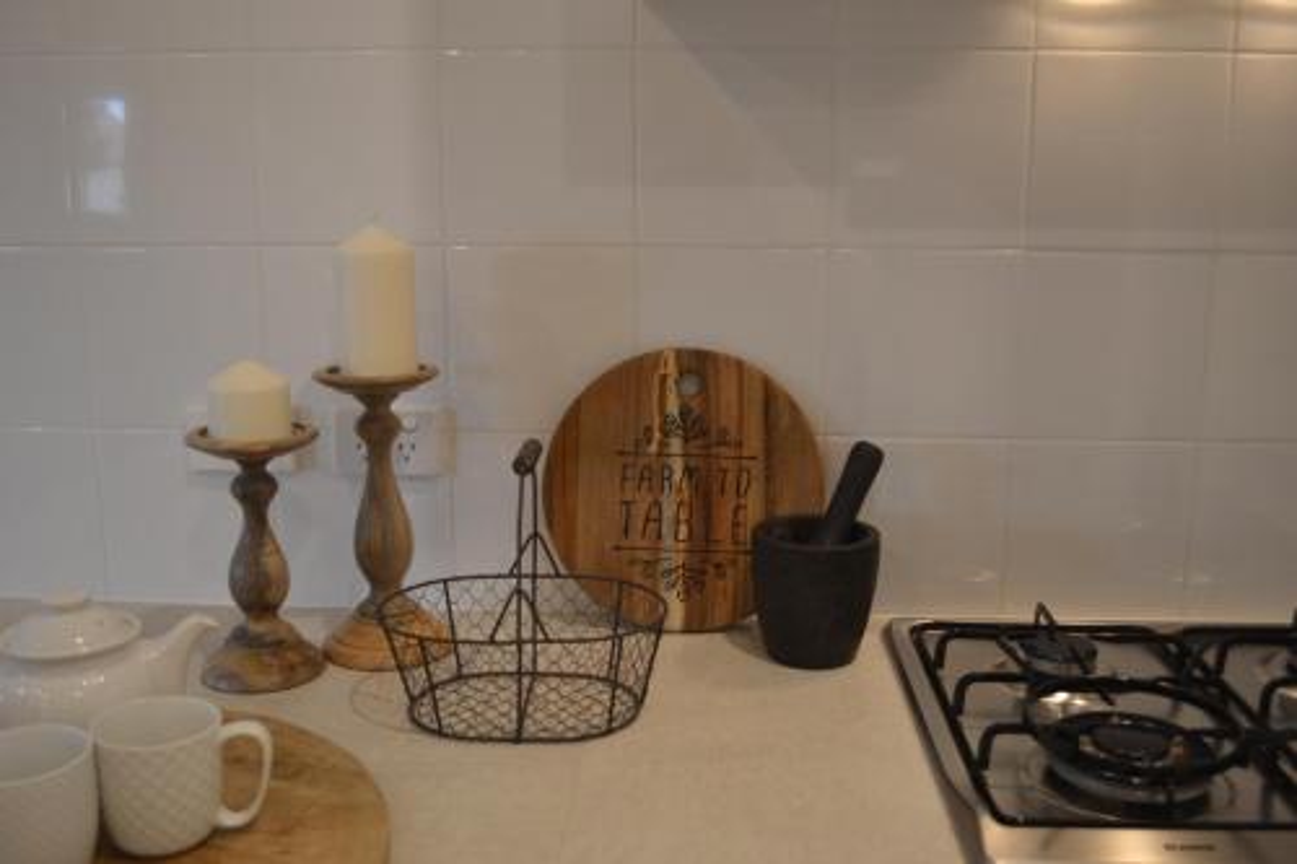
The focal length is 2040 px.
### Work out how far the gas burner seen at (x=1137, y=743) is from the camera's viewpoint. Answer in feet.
5.1

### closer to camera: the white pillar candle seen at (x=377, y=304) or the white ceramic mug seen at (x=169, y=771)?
white ceramic mug

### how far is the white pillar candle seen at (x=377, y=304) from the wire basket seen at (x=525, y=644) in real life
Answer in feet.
1.1

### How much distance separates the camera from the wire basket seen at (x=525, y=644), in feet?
6.1

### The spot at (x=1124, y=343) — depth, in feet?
6.2

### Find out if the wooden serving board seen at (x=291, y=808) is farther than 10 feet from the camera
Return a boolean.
false

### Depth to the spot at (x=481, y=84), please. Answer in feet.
6.1

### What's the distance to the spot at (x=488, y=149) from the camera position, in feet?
6.1

